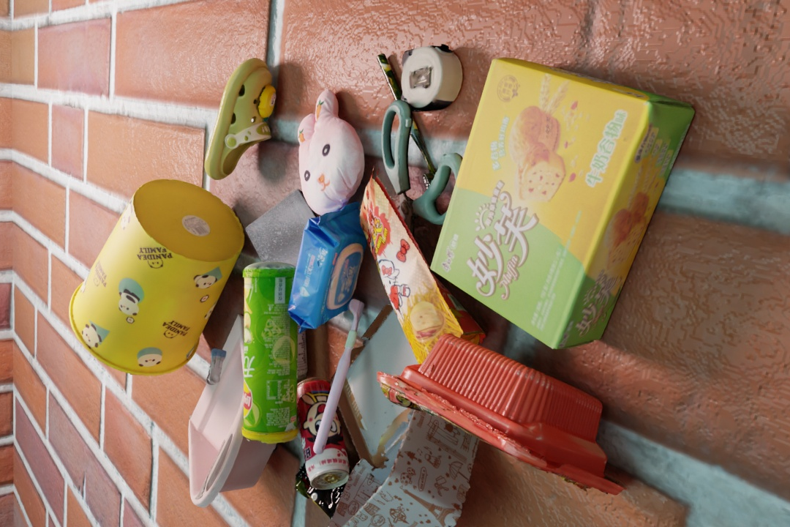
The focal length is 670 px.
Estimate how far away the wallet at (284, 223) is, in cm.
91.4
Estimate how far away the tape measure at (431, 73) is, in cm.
70.7
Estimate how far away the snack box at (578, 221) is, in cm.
57.8
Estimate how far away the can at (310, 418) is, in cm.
85.5
